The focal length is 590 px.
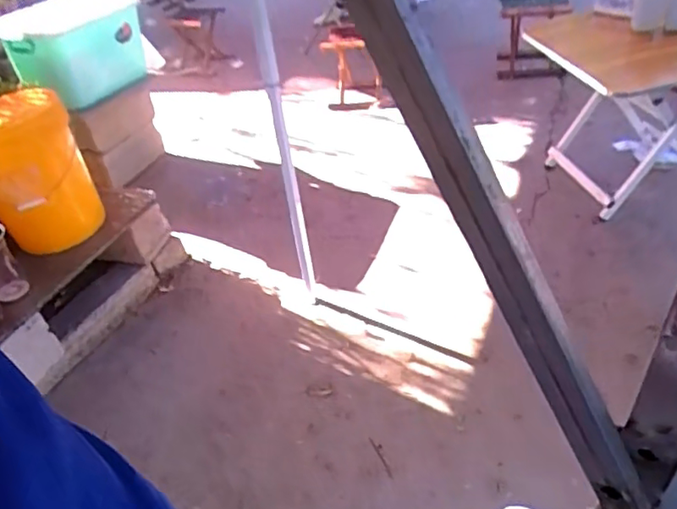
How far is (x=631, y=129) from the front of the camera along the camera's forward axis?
2.024 metres

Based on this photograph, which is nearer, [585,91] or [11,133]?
[11,133]

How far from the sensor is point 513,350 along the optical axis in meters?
1.605

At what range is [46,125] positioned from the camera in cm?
153.3

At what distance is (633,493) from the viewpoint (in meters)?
0.520

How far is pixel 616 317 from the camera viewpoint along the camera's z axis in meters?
1.706

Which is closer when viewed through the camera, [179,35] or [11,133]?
[11,133]

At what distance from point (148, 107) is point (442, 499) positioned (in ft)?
5.870

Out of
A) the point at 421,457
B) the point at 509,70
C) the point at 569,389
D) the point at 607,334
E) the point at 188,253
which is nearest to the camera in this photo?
the point at 569,389

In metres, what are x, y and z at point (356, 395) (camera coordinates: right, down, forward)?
(0.049, 0.379, 1.594)

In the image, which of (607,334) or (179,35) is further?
(179,35)

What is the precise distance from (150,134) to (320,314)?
3.573 ft

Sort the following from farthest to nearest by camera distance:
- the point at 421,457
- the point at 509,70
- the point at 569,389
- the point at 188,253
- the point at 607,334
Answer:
the point at 509,70 > the point at 188,253 > the point at 607,334 > the point at 421,457 > the point at 569,389

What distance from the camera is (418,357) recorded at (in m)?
1.666

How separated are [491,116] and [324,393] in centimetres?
134.8

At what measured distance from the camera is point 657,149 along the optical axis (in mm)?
1905

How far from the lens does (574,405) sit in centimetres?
50.0

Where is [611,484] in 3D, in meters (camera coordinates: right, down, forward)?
(0.239, 0.202, 0.524)

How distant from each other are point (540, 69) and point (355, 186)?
32.56 inches

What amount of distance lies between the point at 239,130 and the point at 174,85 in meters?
0.391

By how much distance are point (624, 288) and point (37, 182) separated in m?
1.606

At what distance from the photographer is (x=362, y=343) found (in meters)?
1.730

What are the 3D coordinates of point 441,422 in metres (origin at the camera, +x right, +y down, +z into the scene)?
(0.258, 0.423, 1.494)
